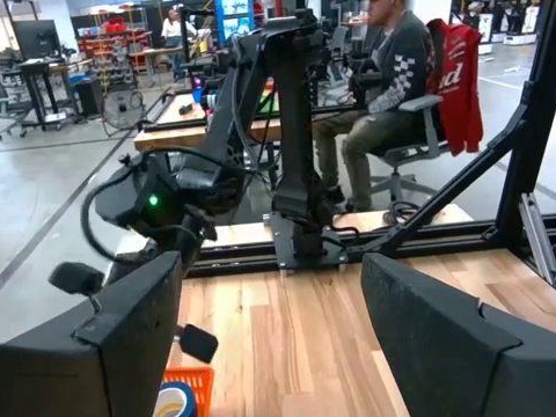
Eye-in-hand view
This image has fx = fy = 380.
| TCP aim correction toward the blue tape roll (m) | left by 0.07 and down by 0.27 |
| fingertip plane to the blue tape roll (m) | 0.22 |
